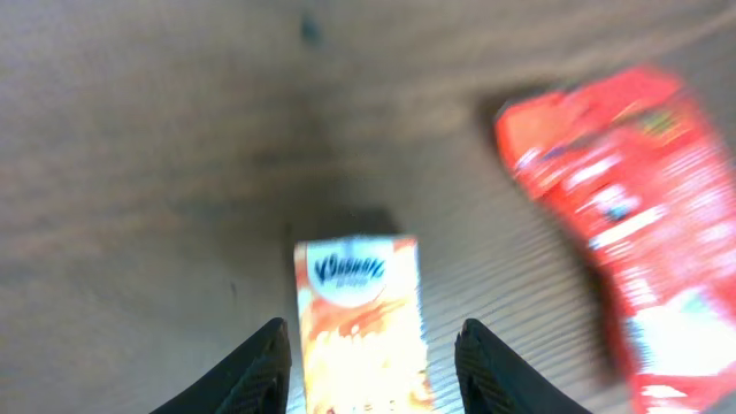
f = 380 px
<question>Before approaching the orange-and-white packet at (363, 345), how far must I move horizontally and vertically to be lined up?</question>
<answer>Shift it 0.2 cm left and 4.0 cm down.</answer>
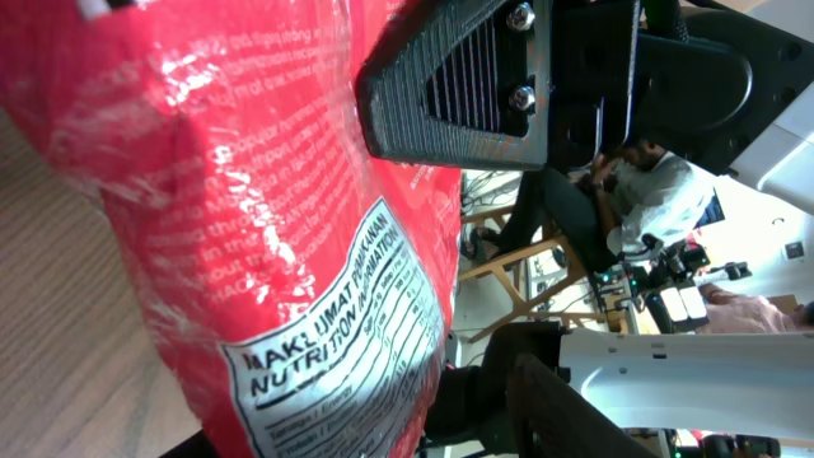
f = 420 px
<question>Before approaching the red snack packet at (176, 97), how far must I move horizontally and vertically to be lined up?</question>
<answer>Shift it 2.2 cm left and 6.6 cm up.</answer>
